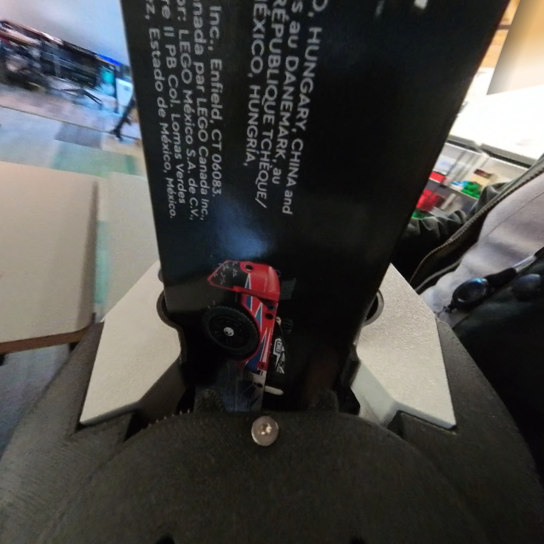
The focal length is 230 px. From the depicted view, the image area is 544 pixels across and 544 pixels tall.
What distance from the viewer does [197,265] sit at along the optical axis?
72mm

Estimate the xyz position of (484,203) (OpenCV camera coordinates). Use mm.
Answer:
(295, -95, 318)

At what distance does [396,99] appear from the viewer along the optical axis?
45mm

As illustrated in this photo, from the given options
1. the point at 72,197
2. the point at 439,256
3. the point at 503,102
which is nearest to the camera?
the point at 439,256

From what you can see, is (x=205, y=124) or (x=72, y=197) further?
(x=72, y=197)

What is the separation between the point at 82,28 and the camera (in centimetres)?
287.9

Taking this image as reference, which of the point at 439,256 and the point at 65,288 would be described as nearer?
the point at 439,256

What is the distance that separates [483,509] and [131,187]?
1.051 metres

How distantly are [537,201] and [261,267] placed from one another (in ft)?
1.164

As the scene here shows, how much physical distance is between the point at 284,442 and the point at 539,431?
0.890 feet

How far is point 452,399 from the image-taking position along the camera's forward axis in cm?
5.9

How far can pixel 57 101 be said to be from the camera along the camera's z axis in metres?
3.908

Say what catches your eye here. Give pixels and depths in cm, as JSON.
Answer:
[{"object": "pale table", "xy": [44, 241], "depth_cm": 56.1}]

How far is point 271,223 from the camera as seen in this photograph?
62 millimetres

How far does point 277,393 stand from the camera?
0.304 feet

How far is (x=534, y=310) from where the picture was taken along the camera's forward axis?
0.718 feet

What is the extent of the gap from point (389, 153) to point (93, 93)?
21.753 feet

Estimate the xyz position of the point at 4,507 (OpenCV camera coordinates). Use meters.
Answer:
(-0.051, 0.045, 0.043)
